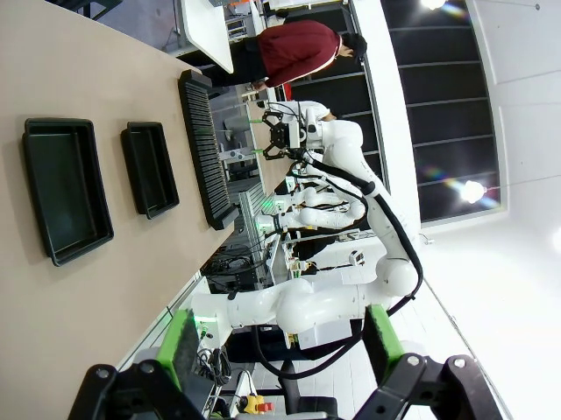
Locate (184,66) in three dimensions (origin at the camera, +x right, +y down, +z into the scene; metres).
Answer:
(-0.294, -0.496, 0.938)

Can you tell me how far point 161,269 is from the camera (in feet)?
2.304

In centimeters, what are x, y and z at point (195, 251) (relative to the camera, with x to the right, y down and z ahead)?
(-22.5, 10.0, 89.4)

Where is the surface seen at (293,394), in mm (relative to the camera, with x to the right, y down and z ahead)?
(125, 1153, 1846)

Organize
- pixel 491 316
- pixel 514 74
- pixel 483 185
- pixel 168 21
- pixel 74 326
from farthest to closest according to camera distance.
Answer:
pixel 483 185 → pixel 514 74 → pixel 491 316 → pixel 168 21 → pixel 74 326

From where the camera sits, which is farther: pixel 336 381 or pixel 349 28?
pixel 349 28

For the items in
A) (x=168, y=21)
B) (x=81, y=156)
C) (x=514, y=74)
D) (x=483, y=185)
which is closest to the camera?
(x=81, y=156)

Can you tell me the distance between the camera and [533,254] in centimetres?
338.9

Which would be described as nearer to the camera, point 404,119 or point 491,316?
point 491,316

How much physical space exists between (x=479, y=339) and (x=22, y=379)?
361.6 cm

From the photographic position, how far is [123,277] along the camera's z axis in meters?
0.536

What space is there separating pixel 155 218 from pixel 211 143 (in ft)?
1.220

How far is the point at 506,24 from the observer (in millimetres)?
3330

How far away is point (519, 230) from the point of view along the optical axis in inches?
158.25

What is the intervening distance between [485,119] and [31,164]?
236.17 inches

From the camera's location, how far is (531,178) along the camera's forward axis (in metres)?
3.726

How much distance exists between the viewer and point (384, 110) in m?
4.754

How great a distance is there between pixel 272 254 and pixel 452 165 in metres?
4.226

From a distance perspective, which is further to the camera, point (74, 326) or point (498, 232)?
point (498, 232)

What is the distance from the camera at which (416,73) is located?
4.524 metres

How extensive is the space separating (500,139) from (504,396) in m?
4.241

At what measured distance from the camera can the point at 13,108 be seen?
1.010ft

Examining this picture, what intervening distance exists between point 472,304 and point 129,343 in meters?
3.823
